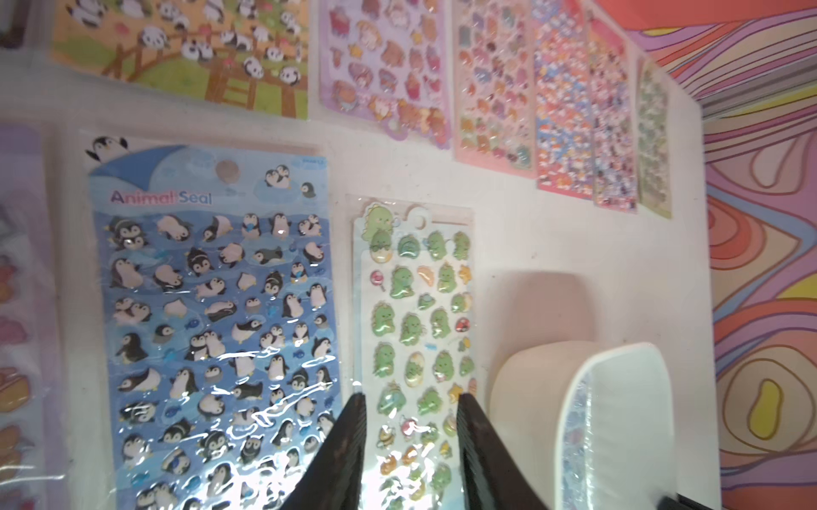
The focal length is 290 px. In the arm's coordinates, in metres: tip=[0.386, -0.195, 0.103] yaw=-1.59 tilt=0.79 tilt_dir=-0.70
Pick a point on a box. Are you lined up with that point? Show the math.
Box: at (619, 398)
Going straight down, the gripper lands at: (332, 360)
Error right in the picture ≈ 0.248 m
Error up in the picture ≈ -0.053 m
Picture right, in the arm's axes = (cos(yaw), sin(yaw)) = (cos(-1.59), sin(-1.59)) = (-0.019, -1.000)
Picture up, in the arm's axes = (-sin(yaw), cos(yaw)) = (1.000, -0.019)
Move = error right × picture right + error up × picture up = 0.248 × (-0.019, -1.000) + (-0.053) × (1.000, -0.019) = (-0.058, -0.247) m
Goal = tip + move = (0.386, -0.195) + (-0.058, -0.247) = (0.328, -0.442) m
Length of the move = √((-0.058)² + (-0.247)²) = 0.254 m
Lined up (within 0.02 m)? 0.254 ≥ 0.02, so no
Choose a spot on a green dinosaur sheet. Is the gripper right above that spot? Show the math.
Green dinosaur sheet: at (415, 309)
Going straight down, the gripper lands at: (332, 360)
Error right in the picture ≈ 0.056 m
Error up in the picture ≈ 0.025 m
Picture right, in the arm's axes = (cos(yaw), sin(yaw)) = (cos(-1.59), sin(-1.59)) = (-0.019, -1.000)
Picture up, in the arm's axes = (-sin(yaw), cos(yaw)) = (1.000, -0.019)
Move = error right × picture right + error up × picture up = 0.056 × (-0.019, -1.000) + 0.025 × (1.000, -0.019) = (0.024, -0.056) m
Goal = tip + move = (0.386, -0.195) + (0.024, -0.056) = (0.410, -0.251) m
Length of the move = √(0.024² + (-0.056)²) = 0.061 m
Lined up (within 0.02 m)? 0.061 ≥ 0.02, so no
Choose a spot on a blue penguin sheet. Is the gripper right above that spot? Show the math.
Blue penguin sheet: at (212, 309)
Going straight down, the gripper lands at: (332, 360)
Error right in the picture ≈ -0.059 m
Error up in the picture ≈ 0.030 m
Picture right, in the arm's axes = (cos(yaw), sin(yaw)) = (cos(-1.59), sin(-1.59)) = (-0.019, -1.000)
Picture up, in the arm's axes = (-sin(yaw), cos(yaw)) = (1.000, -0.019)
Move = error right × picture right + error up × picture up = -0.059 × (-0.019, -1.000) + 0.030 × (1.000, -0.019) = (0.031, 0.058) m
Goal = tip + move = (0.386, -0.195) + (0.031, 0.058) = (0.417, -0.137) m
Length of the move = √(0.031² + 0.058²) = 0.066 m
Lined up (within 0.02 m)? 0.066 ≥ 0.02, so no
